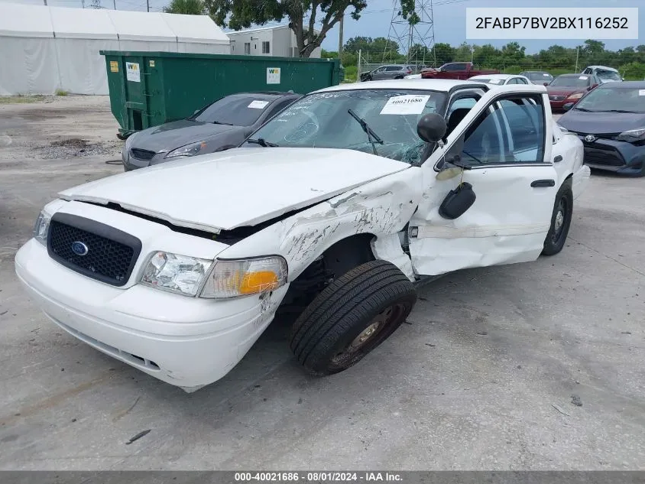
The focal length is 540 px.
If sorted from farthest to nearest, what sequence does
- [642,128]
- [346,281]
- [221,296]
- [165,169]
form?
1. [642,128]
2. [165,169]
3. [346,281]
4. [221,296]

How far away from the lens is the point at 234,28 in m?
34.1

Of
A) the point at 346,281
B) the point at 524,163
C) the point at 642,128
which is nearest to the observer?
the point at 346,281

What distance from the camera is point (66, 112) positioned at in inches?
730

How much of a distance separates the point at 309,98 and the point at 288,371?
231cm

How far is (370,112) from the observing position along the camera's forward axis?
12.4 ft

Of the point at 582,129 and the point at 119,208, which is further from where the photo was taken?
the point at 582,129

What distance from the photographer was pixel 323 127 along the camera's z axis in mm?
3910

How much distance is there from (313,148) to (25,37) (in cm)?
2602

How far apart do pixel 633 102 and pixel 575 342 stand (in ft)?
26.7

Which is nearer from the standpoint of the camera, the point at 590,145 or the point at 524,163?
the point at 524,163

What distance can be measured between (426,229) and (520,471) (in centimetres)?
154

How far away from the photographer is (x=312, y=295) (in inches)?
123

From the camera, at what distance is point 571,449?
2.54 m

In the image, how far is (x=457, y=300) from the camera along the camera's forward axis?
4180 mm

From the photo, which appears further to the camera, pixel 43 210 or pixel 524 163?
pixel 524 163

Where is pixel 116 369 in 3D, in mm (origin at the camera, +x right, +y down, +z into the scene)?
(-1193, 740, 3109)

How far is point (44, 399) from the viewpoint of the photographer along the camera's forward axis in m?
2.82

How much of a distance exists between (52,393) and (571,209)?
15.6 ft

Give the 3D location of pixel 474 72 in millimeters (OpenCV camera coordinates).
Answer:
(8342, -9328, 29506)

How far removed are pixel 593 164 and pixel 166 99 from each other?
25.1 ft

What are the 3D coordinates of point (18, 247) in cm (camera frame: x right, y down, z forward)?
(-287, 5, 508)

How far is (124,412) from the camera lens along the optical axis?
275 cm
